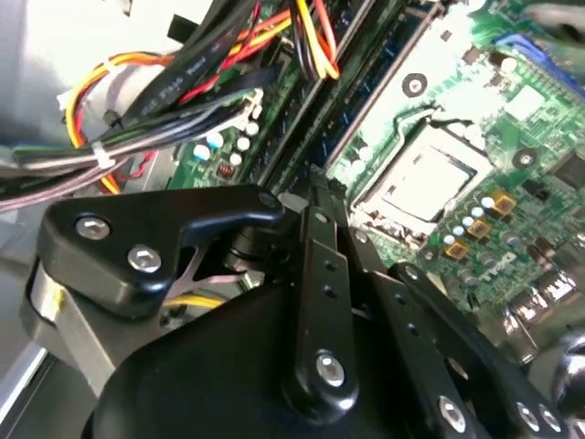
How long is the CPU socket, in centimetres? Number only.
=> 6.5
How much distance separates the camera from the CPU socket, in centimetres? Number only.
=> 18.3
